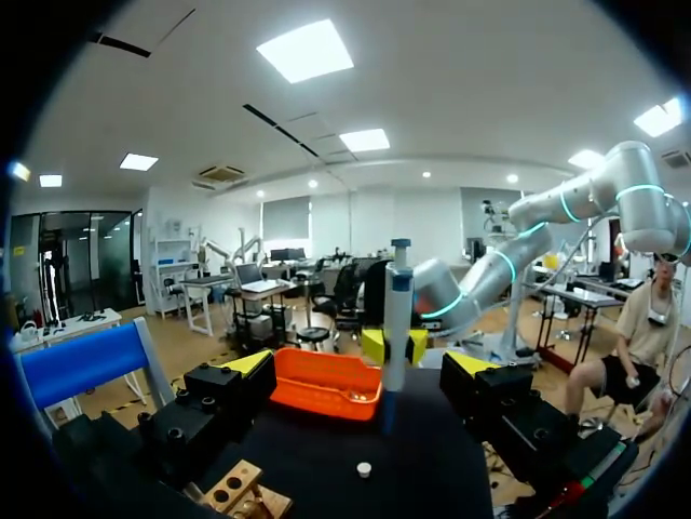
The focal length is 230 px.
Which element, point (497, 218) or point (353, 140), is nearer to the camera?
point (497, 218)

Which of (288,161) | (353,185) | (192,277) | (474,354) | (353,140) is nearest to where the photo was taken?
(474,354)

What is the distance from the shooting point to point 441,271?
433 millimetres

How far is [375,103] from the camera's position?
6.247 feet

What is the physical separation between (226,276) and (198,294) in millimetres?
1224

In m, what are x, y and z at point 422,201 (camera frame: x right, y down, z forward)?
(1.521, -1.576, 4.972)

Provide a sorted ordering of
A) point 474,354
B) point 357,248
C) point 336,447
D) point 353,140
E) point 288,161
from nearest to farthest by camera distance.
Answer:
point 336,447
point 474,354
point 353,140
point 288,161
point 357,248

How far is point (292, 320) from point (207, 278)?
1512 mm

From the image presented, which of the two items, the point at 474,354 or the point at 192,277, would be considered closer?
the point at 474,354

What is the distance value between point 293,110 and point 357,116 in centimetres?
73.4

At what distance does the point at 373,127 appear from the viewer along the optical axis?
96.50 inches

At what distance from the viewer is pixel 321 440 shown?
35.5 centimetres

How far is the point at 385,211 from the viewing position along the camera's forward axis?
204.64 inches

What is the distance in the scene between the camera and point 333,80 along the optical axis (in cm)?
149.8

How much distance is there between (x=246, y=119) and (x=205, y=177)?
7.220 feet

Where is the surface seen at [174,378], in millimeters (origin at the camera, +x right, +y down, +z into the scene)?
(-1706, 1018, 1454)

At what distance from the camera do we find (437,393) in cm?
49.9

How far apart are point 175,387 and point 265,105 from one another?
2.81 metres

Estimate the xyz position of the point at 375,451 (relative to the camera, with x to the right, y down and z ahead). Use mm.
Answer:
(34, 335, 326)

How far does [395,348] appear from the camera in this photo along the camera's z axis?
0.673 ft

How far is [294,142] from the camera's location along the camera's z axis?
2.75 metres

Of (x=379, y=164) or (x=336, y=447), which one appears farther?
(x=379, y=164)

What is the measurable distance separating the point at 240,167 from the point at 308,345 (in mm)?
3153
